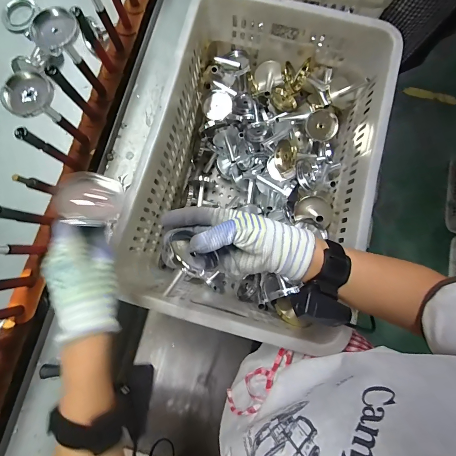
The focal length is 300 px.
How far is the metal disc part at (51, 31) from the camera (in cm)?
44.7
